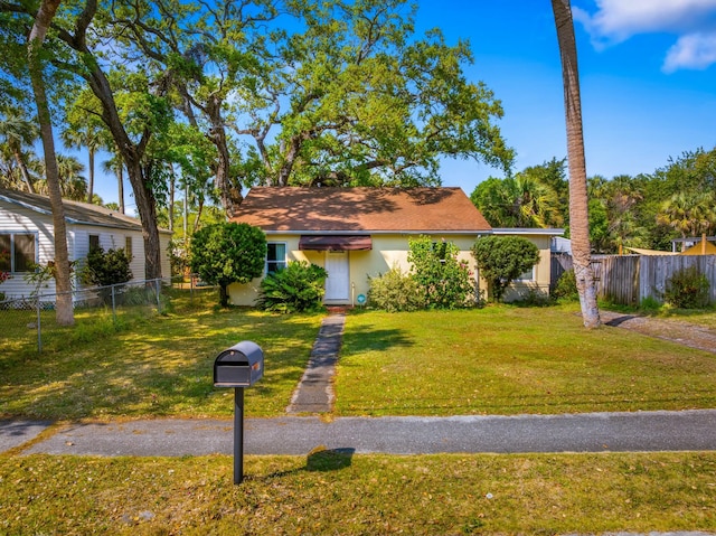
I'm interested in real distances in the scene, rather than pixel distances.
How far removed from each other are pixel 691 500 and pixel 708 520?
0.76 feet

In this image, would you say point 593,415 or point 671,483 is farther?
point 593,415

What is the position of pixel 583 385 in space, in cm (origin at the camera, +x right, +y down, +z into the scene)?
(306, 159, 598)

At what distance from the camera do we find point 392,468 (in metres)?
3.75

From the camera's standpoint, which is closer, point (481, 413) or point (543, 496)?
point (543, 496)

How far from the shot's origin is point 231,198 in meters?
20.0

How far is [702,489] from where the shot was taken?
334 cm

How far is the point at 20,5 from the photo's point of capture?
10.0 m

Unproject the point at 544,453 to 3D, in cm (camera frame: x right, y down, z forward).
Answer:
(169, 169, 400)

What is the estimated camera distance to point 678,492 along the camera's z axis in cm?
328

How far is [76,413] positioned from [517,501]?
4.88 meters

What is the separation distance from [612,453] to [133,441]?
4.53m

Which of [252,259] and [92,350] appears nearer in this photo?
[92,350]

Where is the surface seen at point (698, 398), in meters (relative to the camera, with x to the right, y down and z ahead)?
(4.17, 1.60, 5.39)

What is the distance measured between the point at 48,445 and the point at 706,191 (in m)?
45.3

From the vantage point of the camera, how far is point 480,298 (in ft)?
51.6

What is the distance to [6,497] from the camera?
3336mm

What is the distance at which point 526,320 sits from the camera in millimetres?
12023

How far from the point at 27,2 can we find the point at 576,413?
1222cm

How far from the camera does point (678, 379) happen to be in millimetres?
6168

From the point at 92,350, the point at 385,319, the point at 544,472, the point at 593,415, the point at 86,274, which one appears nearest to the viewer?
the point at 544,472

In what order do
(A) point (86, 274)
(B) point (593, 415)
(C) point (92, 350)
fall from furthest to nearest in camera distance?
(A) point (86, 274), (C) point (92, 350), (B) point (593, 415)

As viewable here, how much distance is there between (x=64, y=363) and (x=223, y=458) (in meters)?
5.40
